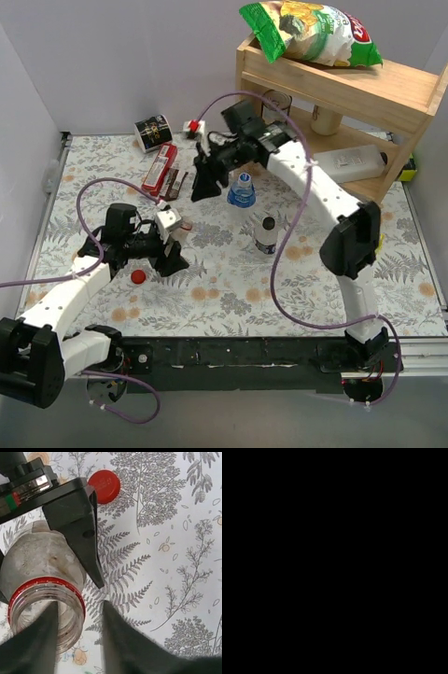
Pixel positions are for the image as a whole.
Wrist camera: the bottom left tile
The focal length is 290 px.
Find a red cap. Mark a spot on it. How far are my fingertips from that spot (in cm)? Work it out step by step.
Where the fingertips would meet: pixel (80, 607), depth: about 14.9 cm
Red cap: pixel (104, 487), depth: about 34.4 cm
Ahead = object depth - fingertip depth = 34.4 - 14.9 = 19.5 cm
Right of the fingertips: about 2.7 cm
Down from the fingertips: about -11.8 cm
Straight-line distance = sqrt(ahead^2 + right^2 + down^2) = sqrt(19.5^2 + 2.7^2 + (-11.8)^2) = 23.0 cm
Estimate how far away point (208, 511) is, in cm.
30.6
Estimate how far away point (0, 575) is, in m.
0.21
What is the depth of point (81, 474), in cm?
37.3
